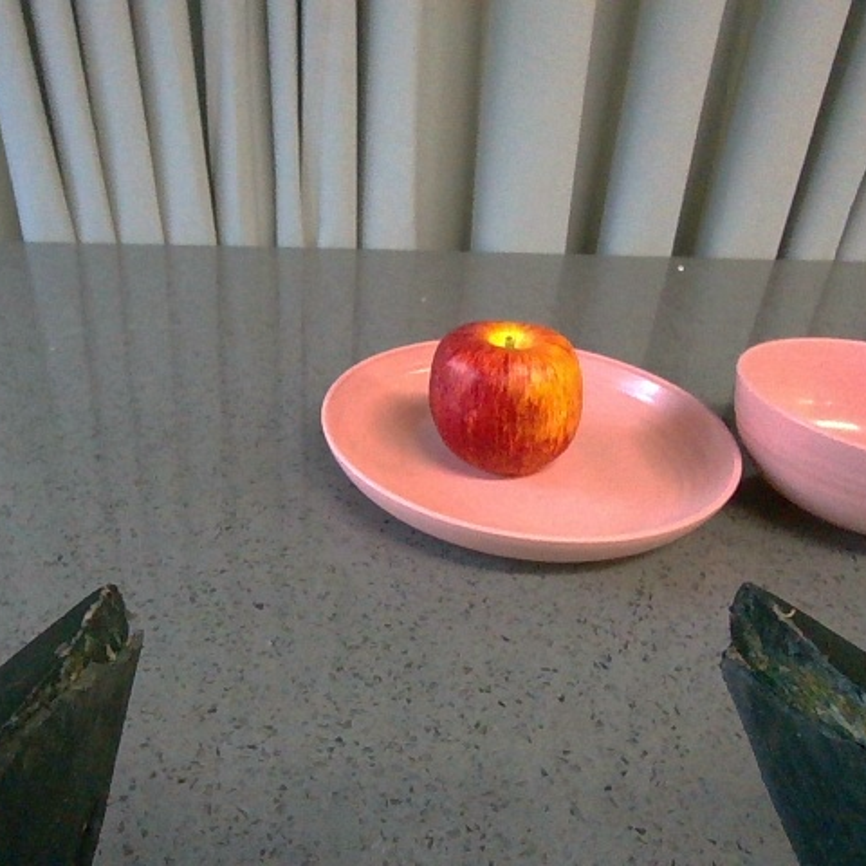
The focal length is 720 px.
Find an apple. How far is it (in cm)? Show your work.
Position in the image: (507, 397)
Edges: (505, 322), (505, 475)
Size in pixels = 475 - 322 = 153 px
True size ~ 7.2 cm
Depth = focal length * true size / size in pixels = 720 * 7.2 / 153 = 33.9 cm
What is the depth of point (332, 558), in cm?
29.5
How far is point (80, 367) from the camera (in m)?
0.46
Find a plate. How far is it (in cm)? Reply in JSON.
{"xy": [643, 486], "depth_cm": 33.5}
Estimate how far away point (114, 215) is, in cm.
71.8
